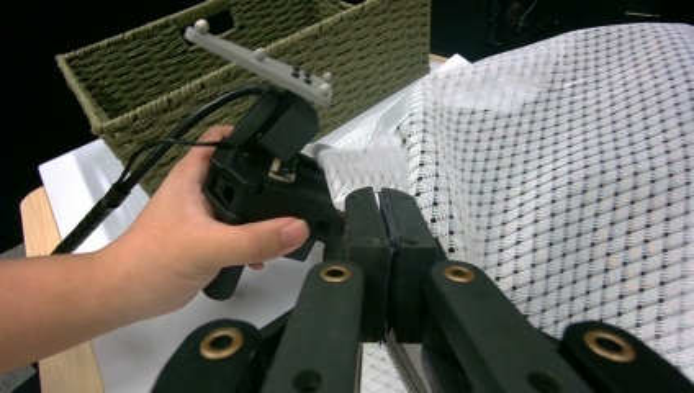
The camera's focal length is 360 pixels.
Straight-line distance, the spot at (131, 149) to the spot at (283, 120) (m)?
around 0.176 m
Straight-line distance, the spot at (306, 138) to the spot at (396, 254) (m)?
around 0.126 m
Straight-line distance, the spot at (187, 300) to the spot at (411, 321) (m)?
around 0.179 m
What depth does the camera see the spot at (411, 321) at (m)?
around 0.080 m
Guess how far the spot at (157, 292) is from the lens. Measure in m.
around 0.201 m
Is the spot at (187, 300) in excess of 0.12 m from the lens? (Y/N)
Y
